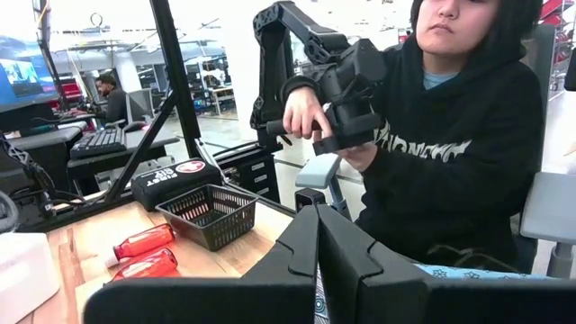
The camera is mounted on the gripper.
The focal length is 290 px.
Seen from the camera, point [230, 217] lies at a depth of 18 inches.
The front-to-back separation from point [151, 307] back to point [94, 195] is 27 inches.
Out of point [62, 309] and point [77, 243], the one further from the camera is point [77, 243].
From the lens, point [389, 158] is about 20 inches away.
